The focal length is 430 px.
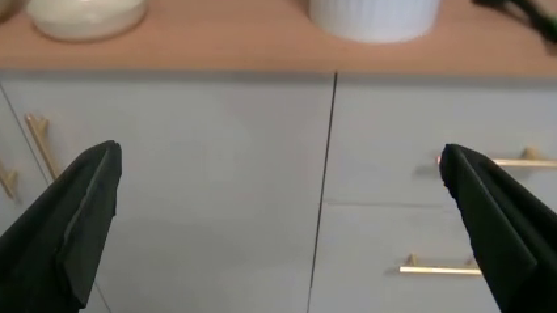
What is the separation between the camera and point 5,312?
0.228 feet

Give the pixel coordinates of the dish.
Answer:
(88, 7)

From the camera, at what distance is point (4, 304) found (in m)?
0.07

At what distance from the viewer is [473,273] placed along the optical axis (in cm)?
75.1

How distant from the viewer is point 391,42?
0.48m

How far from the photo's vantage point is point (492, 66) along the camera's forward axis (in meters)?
0.46

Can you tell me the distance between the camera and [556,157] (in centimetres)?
57.1

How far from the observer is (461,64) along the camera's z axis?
1.516 feet
